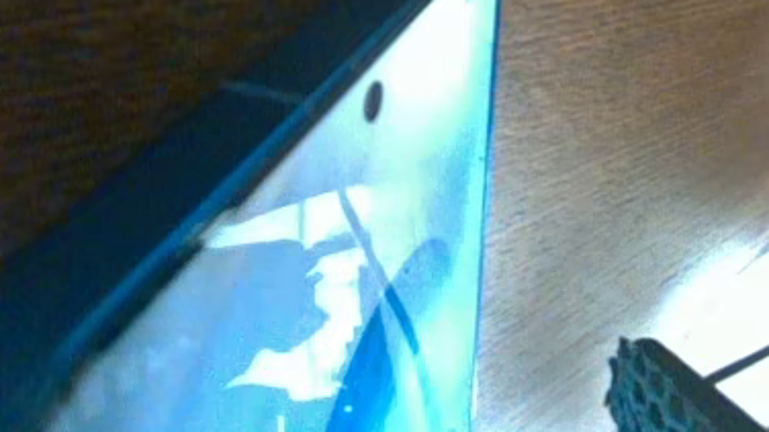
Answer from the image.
To center the phone on the tool axis, the gripper moves 2.3cm left and 2.5cm up.
